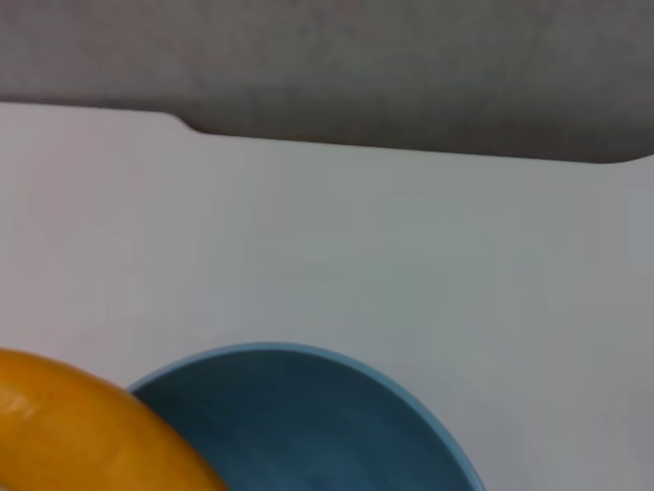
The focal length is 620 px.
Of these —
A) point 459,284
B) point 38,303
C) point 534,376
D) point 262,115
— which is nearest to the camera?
point 534,376

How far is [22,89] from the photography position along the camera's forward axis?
610mm

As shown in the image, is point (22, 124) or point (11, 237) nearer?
point (11, 237)

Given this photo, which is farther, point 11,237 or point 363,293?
point 11,237

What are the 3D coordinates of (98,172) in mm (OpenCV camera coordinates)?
(-185, -59, 491)

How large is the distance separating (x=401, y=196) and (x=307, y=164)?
0.081 meters

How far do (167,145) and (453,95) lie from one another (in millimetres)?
228

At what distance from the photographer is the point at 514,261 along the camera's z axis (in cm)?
34.6

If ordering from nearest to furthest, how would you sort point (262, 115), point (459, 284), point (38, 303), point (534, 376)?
point (534, 376)
point (459, 284)
point (38, 303)
point (262, 115)

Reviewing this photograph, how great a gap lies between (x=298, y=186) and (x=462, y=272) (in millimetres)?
138

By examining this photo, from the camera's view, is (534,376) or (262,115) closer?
(534,376)

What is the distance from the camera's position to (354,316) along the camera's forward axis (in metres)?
0.341

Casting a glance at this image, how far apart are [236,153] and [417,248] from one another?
176mm

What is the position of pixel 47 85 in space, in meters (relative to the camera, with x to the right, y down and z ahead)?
(-0.271, -0.153, 0.590)

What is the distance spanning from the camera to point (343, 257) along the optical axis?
1.228 ft

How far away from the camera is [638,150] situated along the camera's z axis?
408 millimetres

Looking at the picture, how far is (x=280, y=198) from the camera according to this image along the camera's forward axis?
0.424 metres

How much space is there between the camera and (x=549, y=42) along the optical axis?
0.373 meters

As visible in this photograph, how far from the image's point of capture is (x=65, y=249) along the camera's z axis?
432 mm

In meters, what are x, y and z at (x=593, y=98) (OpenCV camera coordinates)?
(0.162, -0.093, 0.390)

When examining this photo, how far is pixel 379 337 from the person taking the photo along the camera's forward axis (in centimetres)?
32.9

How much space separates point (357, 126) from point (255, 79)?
8.7cm

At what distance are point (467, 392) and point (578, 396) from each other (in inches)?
1.95
